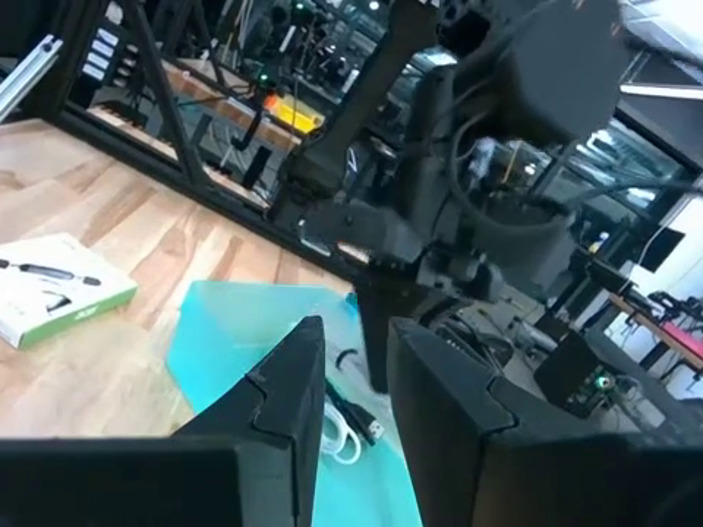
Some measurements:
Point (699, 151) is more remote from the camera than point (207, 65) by 2.46 m.
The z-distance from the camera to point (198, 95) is 1.57 m.
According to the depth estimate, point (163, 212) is 0.58 m from the camera.
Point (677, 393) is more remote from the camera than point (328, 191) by 2.49 m.
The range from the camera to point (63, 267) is 0.36 m.
